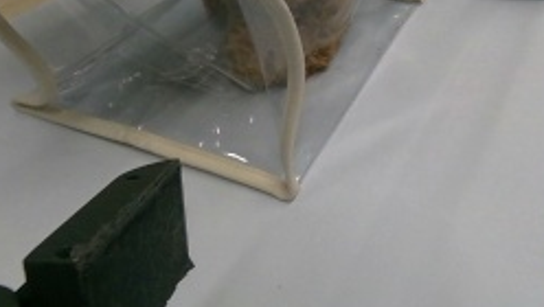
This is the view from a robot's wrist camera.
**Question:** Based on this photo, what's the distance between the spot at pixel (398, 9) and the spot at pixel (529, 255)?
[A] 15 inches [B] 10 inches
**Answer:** [B]

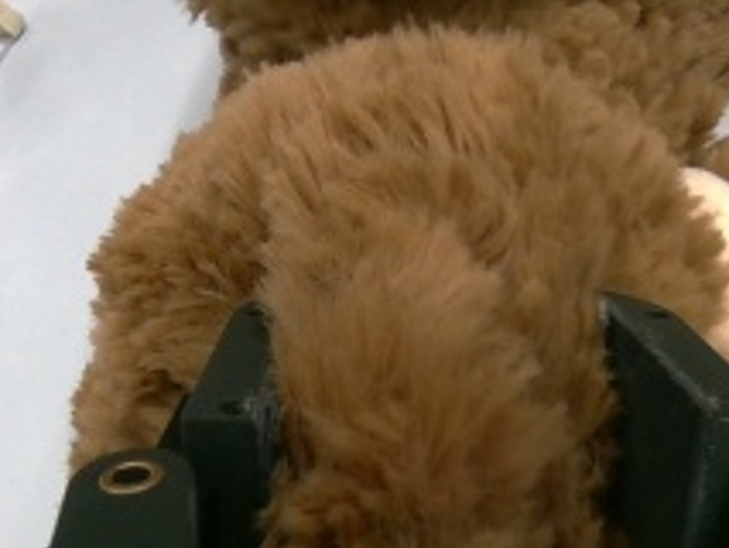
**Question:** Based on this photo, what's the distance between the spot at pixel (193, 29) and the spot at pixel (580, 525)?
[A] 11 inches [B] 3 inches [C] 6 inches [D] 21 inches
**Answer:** [A]

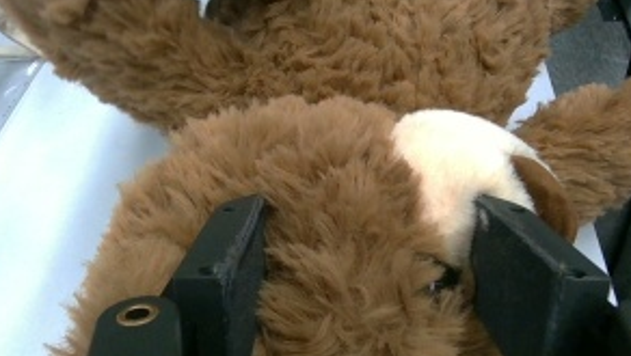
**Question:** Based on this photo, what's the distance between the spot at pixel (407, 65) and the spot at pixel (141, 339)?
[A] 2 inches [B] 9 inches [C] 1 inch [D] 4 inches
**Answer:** [D]

